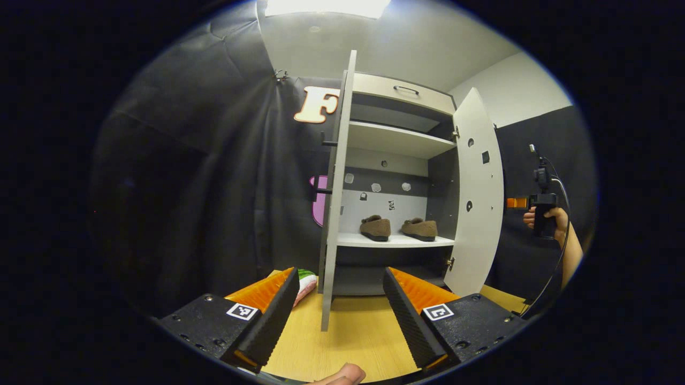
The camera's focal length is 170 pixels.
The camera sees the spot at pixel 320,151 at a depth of 0.838m.
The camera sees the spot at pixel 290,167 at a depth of 0.828m.
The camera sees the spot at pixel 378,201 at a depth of 0.774m.
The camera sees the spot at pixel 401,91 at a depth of 0.560m.
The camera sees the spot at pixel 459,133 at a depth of 0.518m.
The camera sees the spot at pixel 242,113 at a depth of 0.555m.
